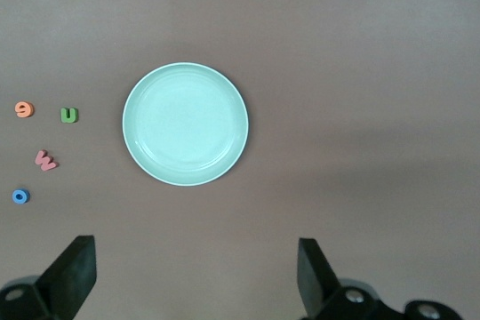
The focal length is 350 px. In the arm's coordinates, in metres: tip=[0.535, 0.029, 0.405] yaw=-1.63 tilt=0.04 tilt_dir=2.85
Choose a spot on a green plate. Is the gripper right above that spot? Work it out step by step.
Green plate: at (186, 124)
Spot straight below the gripper: (215, 119)
Error right in the picture ≈ -0.049 m
Error up in the picture ≈ -0.008 m
Picture right, in the arm's axes = (cos(yaw), sin(yaw)) = (cos(-1.63), sin(-1.63)) = (-0.059, -0.998)
Picture up, in the arm's axes = (-sin(yaw), cos(yaw)) = (0.998, -0.059)
Move = error right · picture right + error up · picture up = -0.049 · (-0.059, -0.998) + (-0.008) · (0.998, -0.059) = (-0.005, 0.049) m
Goal = tip + move = (0.535, 0.029) + (-0.005, 0.049) = (0.530, 0.078) m
Length of the move = √((-0.005)² + 0.049²) = 0.049 m
Lined up (within 0.02 m)? 0.049 ≥ 0.02, so no
